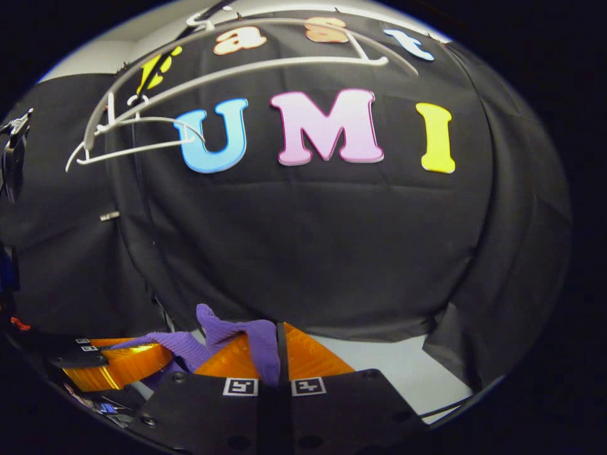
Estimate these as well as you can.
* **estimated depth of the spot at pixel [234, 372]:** 2.7 inches
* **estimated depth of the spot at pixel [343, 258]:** 30.3 inches
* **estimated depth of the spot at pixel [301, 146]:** 24.4 inches
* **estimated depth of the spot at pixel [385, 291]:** 32.3 inches
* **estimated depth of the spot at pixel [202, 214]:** 29.2 inches
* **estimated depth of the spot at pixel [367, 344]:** 35.5 inches
